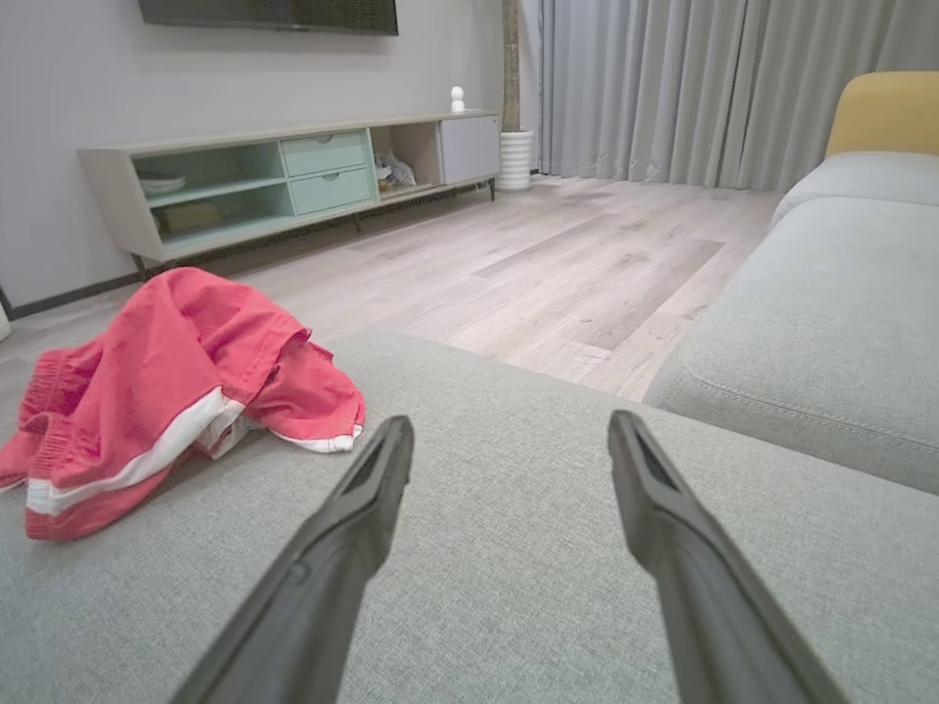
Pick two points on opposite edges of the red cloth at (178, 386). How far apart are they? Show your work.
Physical size ≈ 24.8 cm
Edges: (8, 442), (312, 343)
Apparent size = √((312 - 8)² + (442 - 343)²) = 320 px
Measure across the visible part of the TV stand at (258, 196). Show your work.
Physical size ≈ 204.5 cm
Edges: (101, 213), (499, 171)
Apparent size = √((499 - 101)² + (213 - 171)²) = 400 px
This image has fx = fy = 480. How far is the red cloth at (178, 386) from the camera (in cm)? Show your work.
Depth = focal length · physical size / apparent size = 480 · 24.8 / 320 = 37.2 cm
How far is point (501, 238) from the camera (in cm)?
235.1
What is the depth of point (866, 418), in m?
0.454
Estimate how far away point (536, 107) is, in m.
3.729
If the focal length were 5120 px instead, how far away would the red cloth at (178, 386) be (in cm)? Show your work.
Depth = focal length · physical size / apparent size = 5120 · 24.8 / 320 = 396.8 cm
